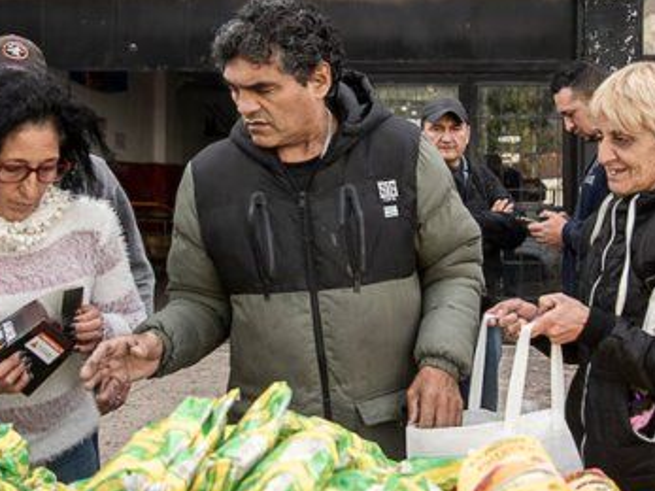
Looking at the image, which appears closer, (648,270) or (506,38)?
(648,270)

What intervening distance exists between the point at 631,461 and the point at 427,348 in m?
0.61

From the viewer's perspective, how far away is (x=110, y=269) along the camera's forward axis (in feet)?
10.8

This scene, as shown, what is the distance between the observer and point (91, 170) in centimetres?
331

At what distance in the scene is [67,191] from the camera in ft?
10.6

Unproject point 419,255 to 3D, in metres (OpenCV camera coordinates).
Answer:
(0.26, 0.03, 3.10)

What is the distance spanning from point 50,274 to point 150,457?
52.8 inches

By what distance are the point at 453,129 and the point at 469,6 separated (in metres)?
4.40

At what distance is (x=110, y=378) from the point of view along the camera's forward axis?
9.01 ft

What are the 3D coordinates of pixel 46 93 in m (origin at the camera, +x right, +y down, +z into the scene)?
(-0.78, -0.42, 3.05)

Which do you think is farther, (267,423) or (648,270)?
(648,270)

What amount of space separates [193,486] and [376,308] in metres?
1.15

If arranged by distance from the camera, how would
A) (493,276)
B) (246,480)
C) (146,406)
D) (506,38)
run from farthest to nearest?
(506,38) > (146,406) > (493,276) > (246,480)

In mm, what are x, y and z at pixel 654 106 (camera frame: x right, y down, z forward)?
(853, -363, 2848)

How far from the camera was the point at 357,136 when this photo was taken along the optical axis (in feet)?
9.84

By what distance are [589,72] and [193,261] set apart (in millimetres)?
2941

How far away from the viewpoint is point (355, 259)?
9.58 feet

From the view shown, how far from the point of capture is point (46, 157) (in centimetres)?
300

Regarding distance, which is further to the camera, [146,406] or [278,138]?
[146,406]

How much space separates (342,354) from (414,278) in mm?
323

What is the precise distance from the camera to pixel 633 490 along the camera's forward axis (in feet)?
9.46

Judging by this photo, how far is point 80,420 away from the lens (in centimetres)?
322

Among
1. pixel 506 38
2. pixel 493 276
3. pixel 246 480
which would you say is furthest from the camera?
pixel 506 38
